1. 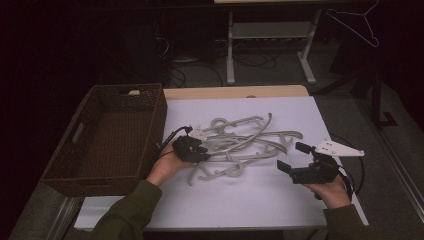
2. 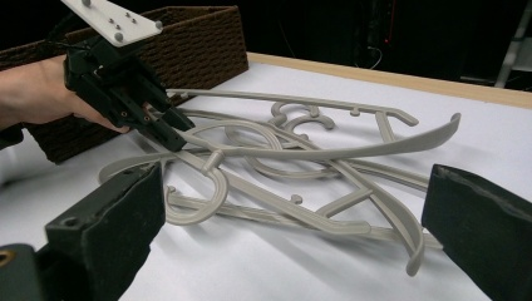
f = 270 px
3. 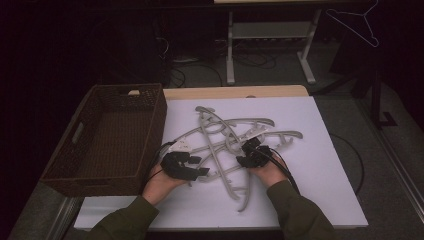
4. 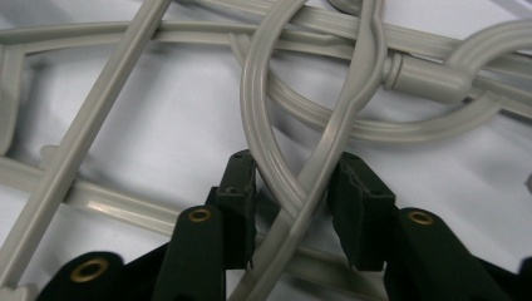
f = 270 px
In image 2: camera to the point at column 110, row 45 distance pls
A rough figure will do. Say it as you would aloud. twenty-five centimetres
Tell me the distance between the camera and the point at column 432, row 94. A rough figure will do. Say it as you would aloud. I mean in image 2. thirty-seven centimetres
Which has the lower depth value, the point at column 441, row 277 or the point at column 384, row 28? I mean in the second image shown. the point at column 441, row 277
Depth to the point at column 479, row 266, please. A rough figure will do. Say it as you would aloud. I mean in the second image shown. seven centimetres
